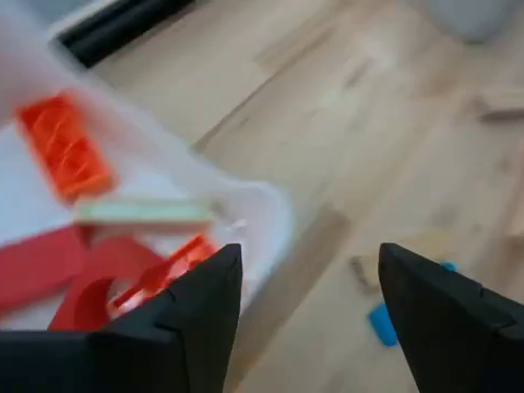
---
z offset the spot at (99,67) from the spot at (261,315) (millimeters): 39
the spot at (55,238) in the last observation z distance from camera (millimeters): 193
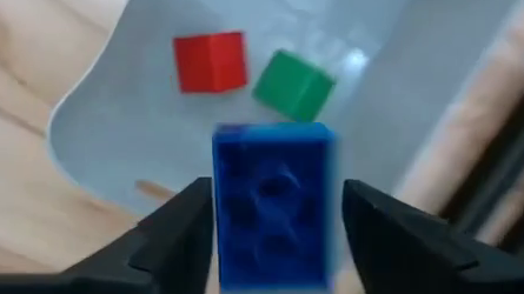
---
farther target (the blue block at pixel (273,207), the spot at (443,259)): blue block at pixel (273,207)
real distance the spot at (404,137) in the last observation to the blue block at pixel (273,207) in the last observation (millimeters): 89
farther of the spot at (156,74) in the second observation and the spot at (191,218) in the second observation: spot at (156,74) in the second observation
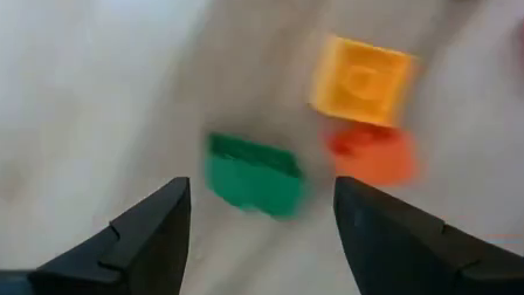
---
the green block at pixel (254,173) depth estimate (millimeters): 174
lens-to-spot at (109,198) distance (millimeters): 199
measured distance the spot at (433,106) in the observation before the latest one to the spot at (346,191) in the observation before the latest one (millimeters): 87
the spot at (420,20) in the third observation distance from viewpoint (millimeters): 176
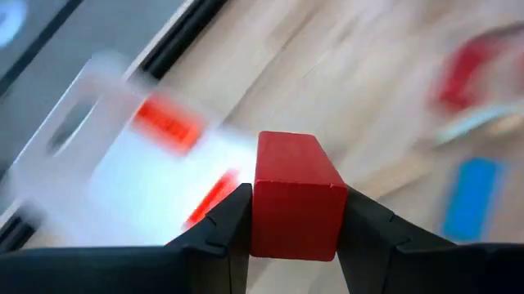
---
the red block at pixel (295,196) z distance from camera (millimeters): 81
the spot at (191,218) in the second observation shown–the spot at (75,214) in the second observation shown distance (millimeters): 185
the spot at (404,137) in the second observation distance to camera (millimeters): 175
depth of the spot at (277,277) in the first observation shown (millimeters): 243
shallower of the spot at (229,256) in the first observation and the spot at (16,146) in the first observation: spot at (229,256) in the first observation
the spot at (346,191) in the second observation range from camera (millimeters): 104
